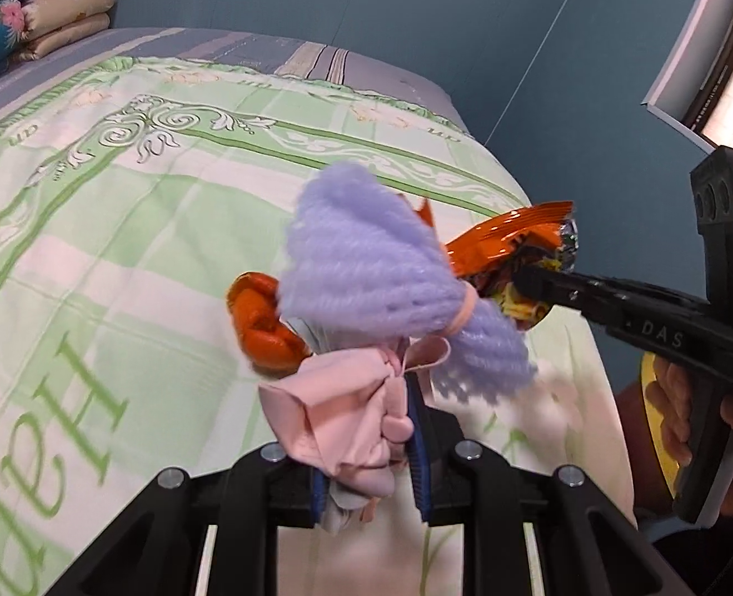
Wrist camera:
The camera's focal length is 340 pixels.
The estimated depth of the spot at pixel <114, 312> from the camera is 19.2cm.
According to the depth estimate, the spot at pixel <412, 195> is 38.8cm from the camera.
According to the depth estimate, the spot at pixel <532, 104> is 116.5cm from the camera.
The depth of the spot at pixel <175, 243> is 24.8cm.
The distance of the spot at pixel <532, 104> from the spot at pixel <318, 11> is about 101.1cm.
